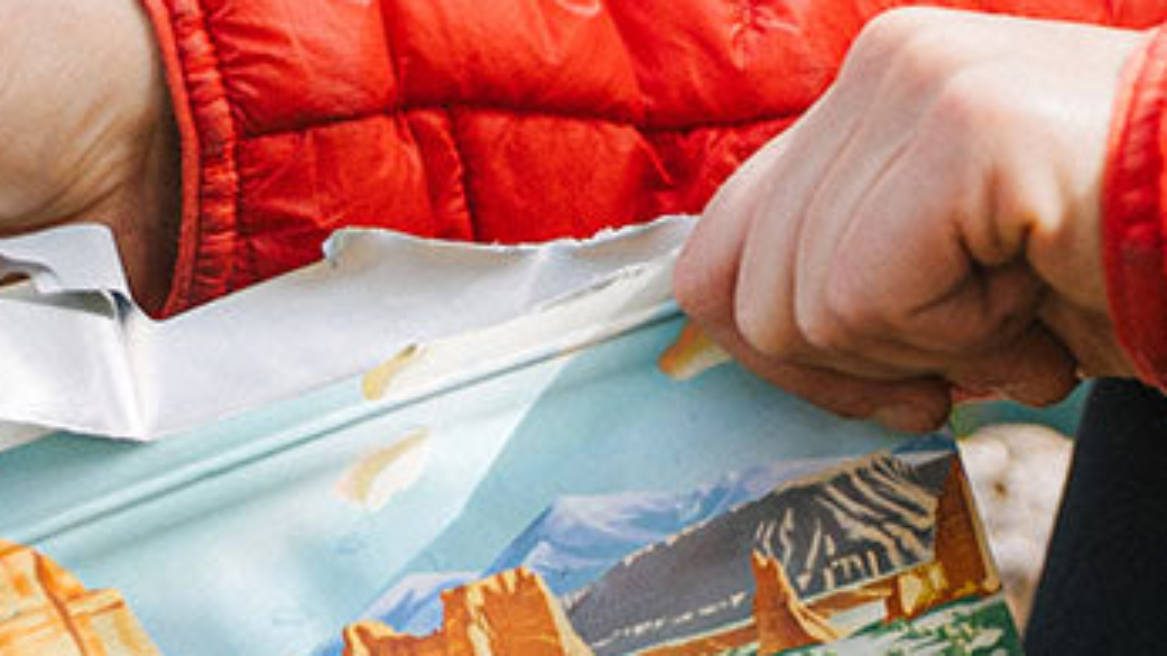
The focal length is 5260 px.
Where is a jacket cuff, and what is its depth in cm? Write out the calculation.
Pixel: (1141, 213)
Edge pixels: (1135, 378), (1165, 21)
Apparent span = √((1165 − 1135)² + (378 − 21)²) = 358 px
Real span ≈ 5.6 cm
Depth = focal length × real span ÷ apparent span = 5260 × 5.6 ÷ 358 = 82.3 cm
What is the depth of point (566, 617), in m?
0.911
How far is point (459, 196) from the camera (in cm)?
97.2
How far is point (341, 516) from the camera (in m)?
0.914
